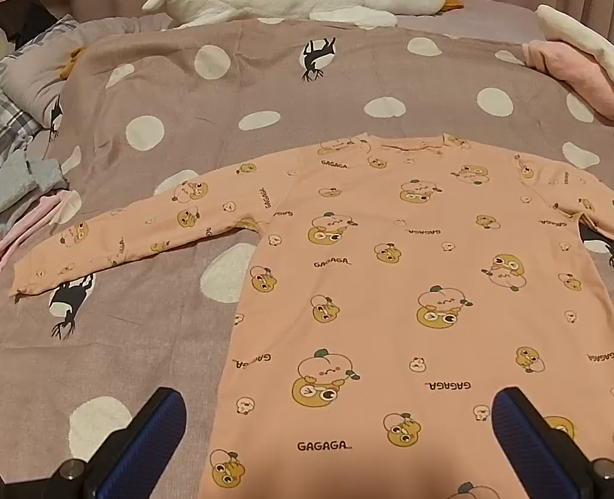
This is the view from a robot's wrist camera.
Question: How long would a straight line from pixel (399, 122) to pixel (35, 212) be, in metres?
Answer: about 0.569 metres

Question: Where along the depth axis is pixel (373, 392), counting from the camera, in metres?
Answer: about 0.235 metres

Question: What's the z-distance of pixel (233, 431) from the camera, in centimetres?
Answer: about 22.3 centimetres

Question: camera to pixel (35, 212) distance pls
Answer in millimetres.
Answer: about 438 millimetres

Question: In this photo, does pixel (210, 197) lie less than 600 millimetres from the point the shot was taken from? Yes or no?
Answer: yes

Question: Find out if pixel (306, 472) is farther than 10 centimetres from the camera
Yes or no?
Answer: yes

